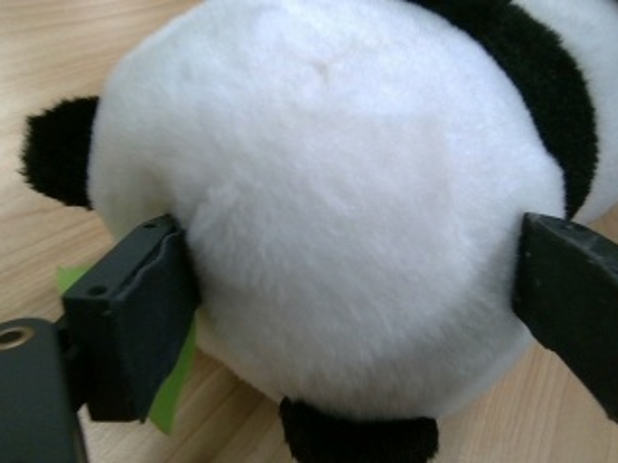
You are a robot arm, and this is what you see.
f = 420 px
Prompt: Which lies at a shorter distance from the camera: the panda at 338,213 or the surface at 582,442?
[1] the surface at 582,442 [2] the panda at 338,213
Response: [2]

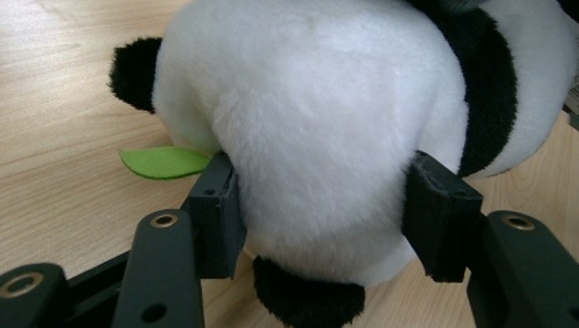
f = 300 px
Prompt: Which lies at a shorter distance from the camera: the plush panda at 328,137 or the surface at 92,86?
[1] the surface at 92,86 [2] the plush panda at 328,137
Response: [2]

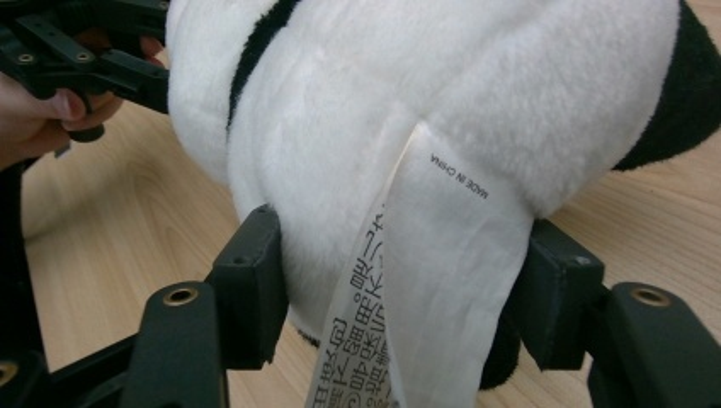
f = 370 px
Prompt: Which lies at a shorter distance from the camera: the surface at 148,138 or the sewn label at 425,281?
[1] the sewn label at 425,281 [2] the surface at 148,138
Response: [1]

